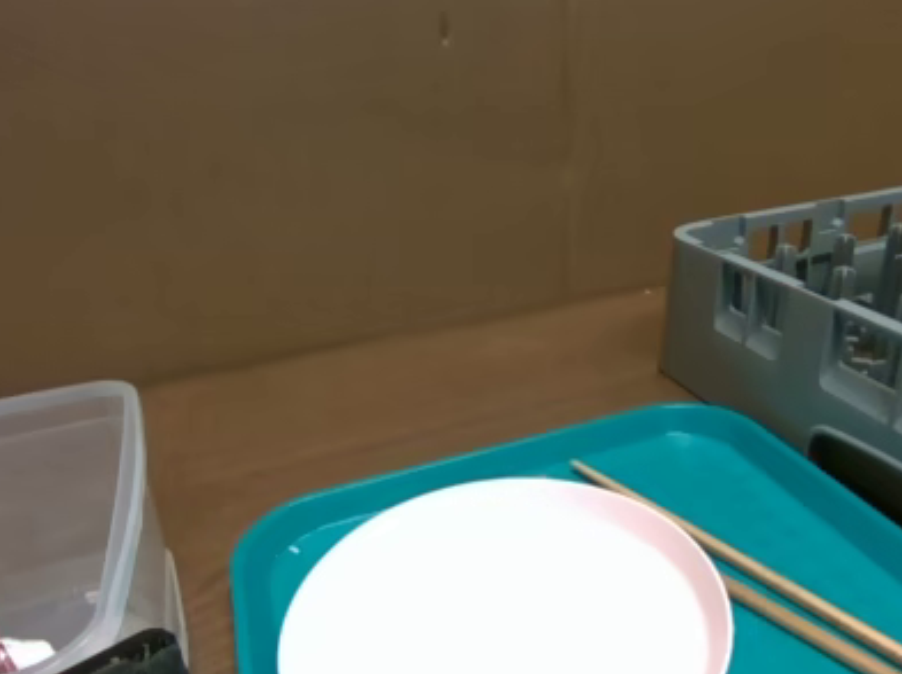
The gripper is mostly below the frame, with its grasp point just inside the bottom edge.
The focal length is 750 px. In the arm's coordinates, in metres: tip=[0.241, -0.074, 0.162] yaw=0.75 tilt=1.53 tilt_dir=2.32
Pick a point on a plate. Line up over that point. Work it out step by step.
Plate: at (503, 656)
Spot straight below the gripper: below the picture
Gap right in the picture: about -0.023 m
Gap up in the picture: about 0.156 m
Picture right, in the arm's axes = (cos(yaw), sin(yaw)) = (cos(0.75), sin(0.75)) = (0.732, 0.682)
Picture up, in the arm's axes = (-sin(yaw), cos(yaw)) = (-0.682, 0.732)
Move = gap right * picture right + gap up * picture up = -0.023 * (0.732, 0.682) + 0.156 * (-0.682, 0.732) = (-0.123, 0.099) m
Target = tip + move = (0.241, -0.074) + (-0.123, 0.099) = (0.118, 0.025) m
Distance to move = sqrt((-0.123)^2 + 0.099^2) = 0.158 m
Lined up to begin with (within 0.02 m)? 0.158 >= 0.02, so no
